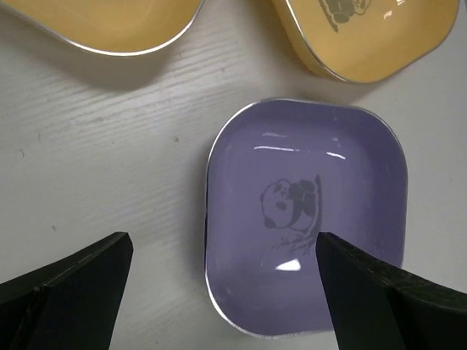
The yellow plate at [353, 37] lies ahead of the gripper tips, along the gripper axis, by 16.7 cm.
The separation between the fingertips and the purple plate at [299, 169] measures 10.6 cm.
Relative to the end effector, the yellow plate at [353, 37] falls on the right.
